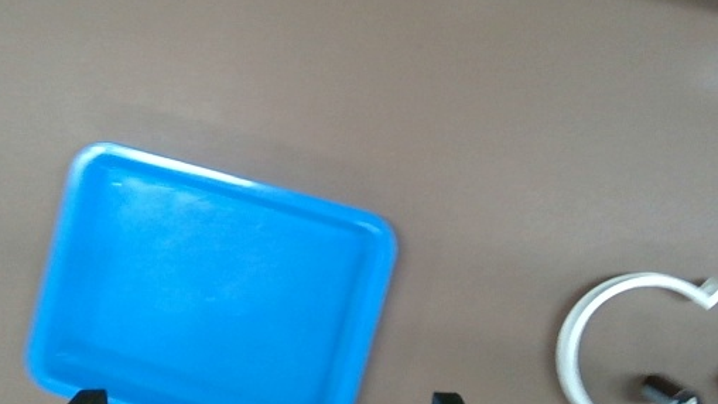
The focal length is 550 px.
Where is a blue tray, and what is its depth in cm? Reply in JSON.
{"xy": [212, 297], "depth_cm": 57.1}
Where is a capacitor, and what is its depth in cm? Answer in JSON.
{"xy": [674, 399], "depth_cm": 49.8}
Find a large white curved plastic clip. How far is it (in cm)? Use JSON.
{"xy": [705, 294], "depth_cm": 52.3}
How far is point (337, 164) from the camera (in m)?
0.56
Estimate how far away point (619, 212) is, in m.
0.54
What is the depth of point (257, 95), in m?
0.56
